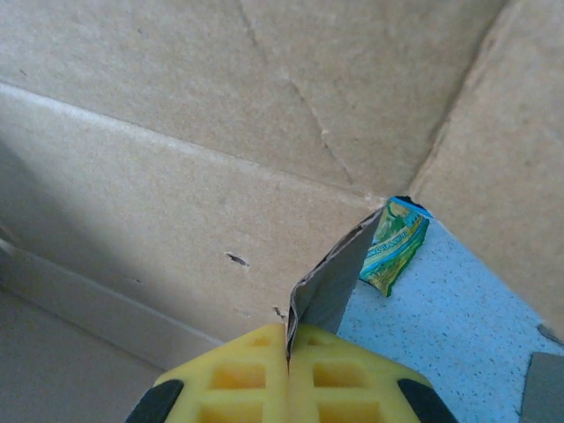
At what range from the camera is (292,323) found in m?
0.075

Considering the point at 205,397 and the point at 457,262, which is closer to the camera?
the point at 205,397

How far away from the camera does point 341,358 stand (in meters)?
0.072

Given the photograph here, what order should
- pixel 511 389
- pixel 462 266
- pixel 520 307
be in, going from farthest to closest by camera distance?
pixel 462 266
pixel 520 307
pixel 511 389

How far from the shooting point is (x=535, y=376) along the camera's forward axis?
0.280 m

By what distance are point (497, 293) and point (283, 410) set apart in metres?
0.377

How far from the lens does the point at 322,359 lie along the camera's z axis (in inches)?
2.81

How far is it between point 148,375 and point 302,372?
0.224 m

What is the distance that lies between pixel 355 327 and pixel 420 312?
0.071 metres

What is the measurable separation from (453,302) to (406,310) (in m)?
0.054

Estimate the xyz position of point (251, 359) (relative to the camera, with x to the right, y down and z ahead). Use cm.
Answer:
(-0.7, 3.0, 7.2)

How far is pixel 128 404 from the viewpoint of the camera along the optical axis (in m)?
0.228

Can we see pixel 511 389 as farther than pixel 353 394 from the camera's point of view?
Yes

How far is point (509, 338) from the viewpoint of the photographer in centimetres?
30.9

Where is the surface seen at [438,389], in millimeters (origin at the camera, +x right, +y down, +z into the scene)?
(118, 133, 260)

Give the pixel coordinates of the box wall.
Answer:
[175,193]

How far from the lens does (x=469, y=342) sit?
30.0 centimetres

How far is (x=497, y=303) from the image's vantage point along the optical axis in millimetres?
343
